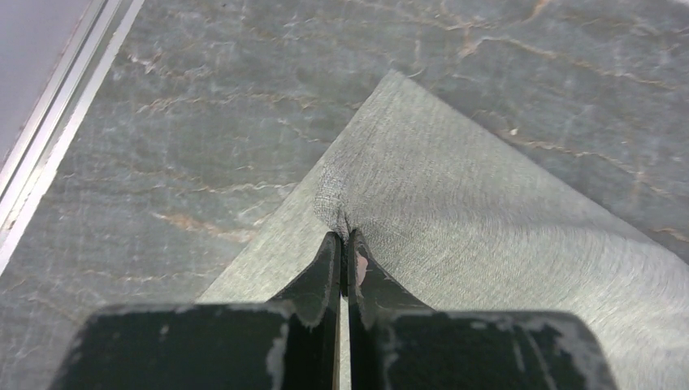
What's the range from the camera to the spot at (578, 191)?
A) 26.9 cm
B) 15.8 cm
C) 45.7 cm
A
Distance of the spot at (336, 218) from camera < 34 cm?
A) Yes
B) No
A
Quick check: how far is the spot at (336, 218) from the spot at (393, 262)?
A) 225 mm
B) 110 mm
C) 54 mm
C
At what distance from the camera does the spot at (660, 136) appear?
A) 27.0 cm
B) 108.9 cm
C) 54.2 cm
A
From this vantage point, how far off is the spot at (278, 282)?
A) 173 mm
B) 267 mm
B
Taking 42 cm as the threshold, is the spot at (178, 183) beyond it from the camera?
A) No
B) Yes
A
